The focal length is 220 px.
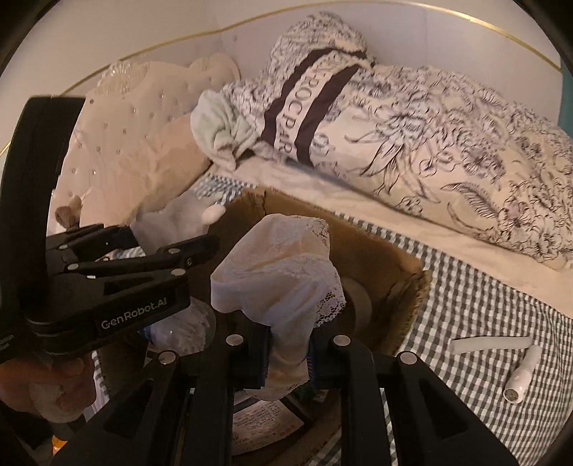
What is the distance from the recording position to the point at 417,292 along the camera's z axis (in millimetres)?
150

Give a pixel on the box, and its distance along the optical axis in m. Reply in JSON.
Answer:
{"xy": [398, 265], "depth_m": 0.176}

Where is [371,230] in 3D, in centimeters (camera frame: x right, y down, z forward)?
(15.6, -1.9, 38.2)

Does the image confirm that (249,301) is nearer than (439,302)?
Yes

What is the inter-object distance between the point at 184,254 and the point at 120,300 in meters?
0.058

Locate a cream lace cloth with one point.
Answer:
(283, 272)

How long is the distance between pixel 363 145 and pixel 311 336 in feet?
1.205

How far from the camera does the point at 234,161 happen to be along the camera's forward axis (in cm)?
59.9

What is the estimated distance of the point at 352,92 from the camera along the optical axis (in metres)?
0.353

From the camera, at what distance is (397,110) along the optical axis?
327mm

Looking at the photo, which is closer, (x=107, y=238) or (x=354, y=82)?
(x=107, y=238)

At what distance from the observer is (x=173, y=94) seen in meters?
0.972

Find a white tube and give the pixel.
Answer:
[491, 344]

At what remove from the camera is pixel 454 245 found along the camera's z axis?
0.330 metres

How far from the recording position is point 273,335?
85 mm

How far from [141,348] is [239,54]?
172.4 centimetres

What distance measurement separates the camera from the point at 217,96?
57.2cm

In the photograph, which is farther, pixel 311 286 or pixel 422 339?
pixel 422 339

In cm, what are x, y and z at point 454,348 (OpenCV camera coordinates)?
(23.9, 15.3, 21.7)

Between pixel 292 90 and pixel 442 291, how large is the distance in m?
0.473
